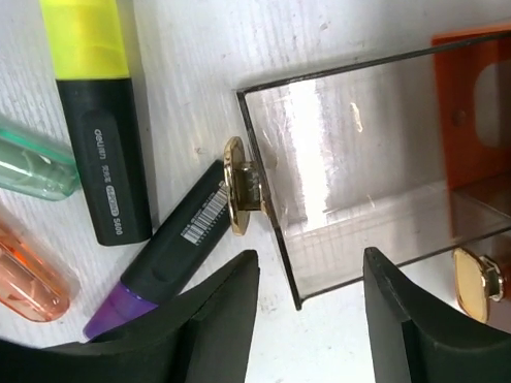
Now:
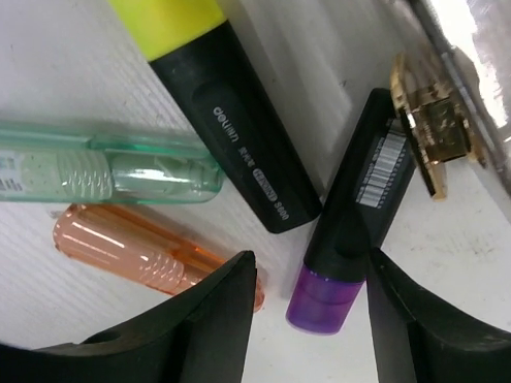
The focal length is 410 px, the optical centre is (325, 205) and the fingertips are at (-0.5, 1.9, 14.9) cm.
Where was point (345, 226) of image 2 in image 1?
[166, 253]
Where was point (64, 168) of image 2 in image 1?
out of view
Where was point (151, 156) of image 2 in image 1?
[21, 148]
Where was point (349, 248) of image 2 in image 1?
[163, 273]
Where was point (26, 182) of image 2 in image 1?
out of view
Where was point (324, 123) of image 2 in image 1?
[175, 171]
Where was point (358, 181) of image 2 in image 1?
[187, 219]
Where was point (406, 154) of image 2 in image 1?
[226, 209]
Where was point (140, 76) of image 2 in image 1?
[40, 88]
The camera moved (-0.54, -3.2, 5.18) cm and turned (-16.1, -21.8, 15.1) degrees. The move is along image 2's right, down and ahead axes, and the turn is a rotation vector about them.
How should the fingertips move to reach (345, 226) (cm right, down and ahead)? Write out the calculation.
Match in image 1: (166, 253)
Lens distortion: small
Corrected for the turn = (166, 253) rotated by (16.1, 21.8, -15.1) degrees = (330, 155)
Parallax in y = 155 - 226 = -71 px
Pixels from centre = 155 - 205 = -50 px
Depth = (focal length * move down - pixels from centre * move ahead) / parallax = (410 * (-3.2) - (-50) * 5.18) / (-71) = (-1312 - (-259)) / (-71) = -1053 / (-71) = 14.8 cm
Right of the camera = (x - centre x) * depth / focal length = (345 - 325) * 14.8 / 410 = 0.7 cm
Down from the camera = (y - centre y) * depth / focal length = (226 - 205) * 14.8 / 410 = 0.8 cm
Offset = (right, down, depth) - fingertips = (0.7, 0.8, 14.8) - (-0.5, 1.9, 14.9) = (1.2, -1.1, -0.1) cm
Between the fingers? maybe
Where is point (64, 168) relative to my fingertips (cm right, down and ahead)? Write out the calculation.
Match in image 1: out of view, so can't triangulate
Estimated depth ≈ 13.6 cm
Right of the camera = (x - centre x) * depth / focal length = (64 - 325) * 13.6 / 410 = -8.7 cm
Down from the camera = (y - centre y) * depth / focal length = (168 - 205) * 13.6 / 410 = -1.2 cm
Offset = (right, down, depth) - fingertips = (-8.7, -1.2, 13.6) - (-0.5, 1.9, 14.9) = (-8.2, -3.1, -1.3) cm
Between the fingers? no
